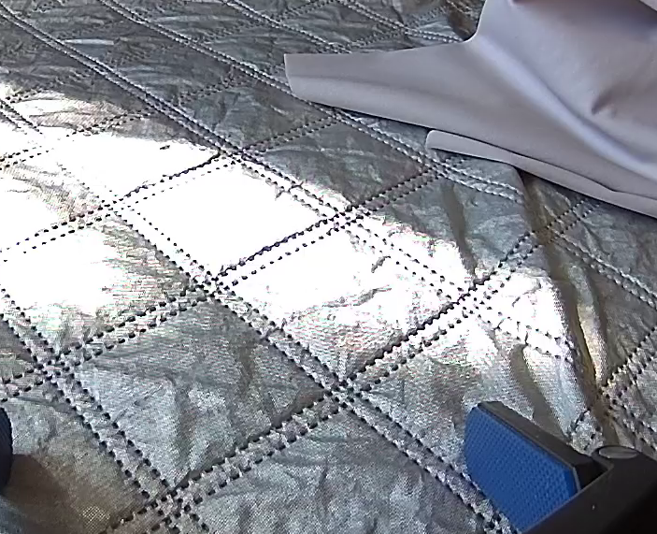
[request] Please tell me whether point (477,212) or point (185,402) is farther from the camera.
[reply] point (477,212)
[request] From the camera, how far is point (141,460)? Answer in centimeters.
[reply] 12.6 cm
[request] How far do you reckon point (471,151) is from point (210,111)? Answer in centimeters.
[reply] 9.8 cm
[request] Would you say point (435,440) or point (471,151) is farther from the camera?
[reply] point (471,151)
